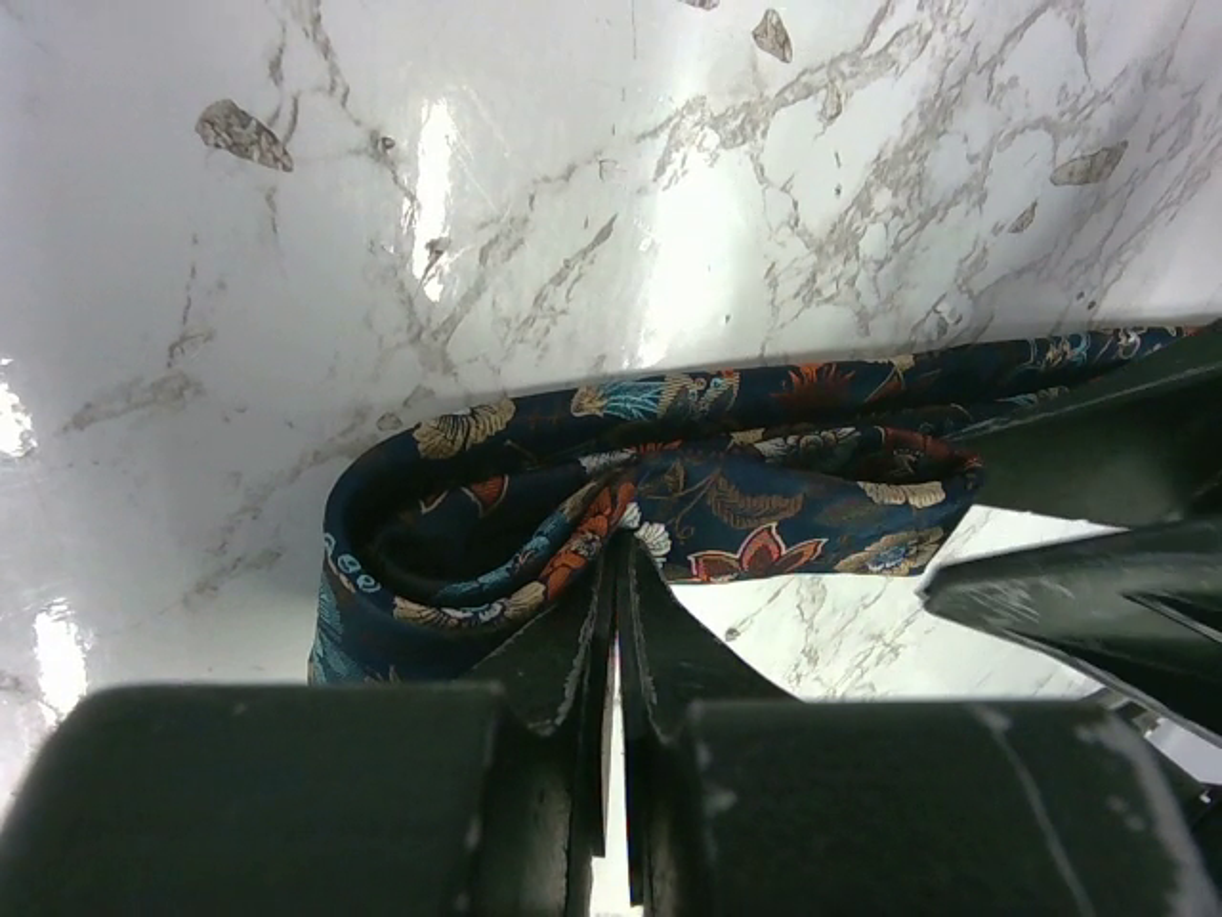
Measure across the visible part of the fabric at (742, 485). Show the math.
Physical size ≈ 4.3 cm
Endpoints: (717, 372), (762, 575)
Size in pixels = √((762 - 717)² + (575 - 372)²) = 208 px
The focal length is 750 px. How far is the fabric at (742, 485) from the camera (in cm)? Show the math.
Distance from the camera = focal length · physical size / size in pixels = 750 · 4.3 / 208 = 15.5 cm
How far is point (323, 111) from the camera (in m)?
0.09
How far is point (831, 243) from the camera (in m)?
0.15
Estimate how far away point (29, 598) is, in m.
0.11
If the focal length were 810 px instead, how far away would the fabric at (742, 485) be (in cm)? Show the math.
Distance from the camera = focal length · physical size / size in pixels = 810 · 4.3 / 208 = 16.7 cm
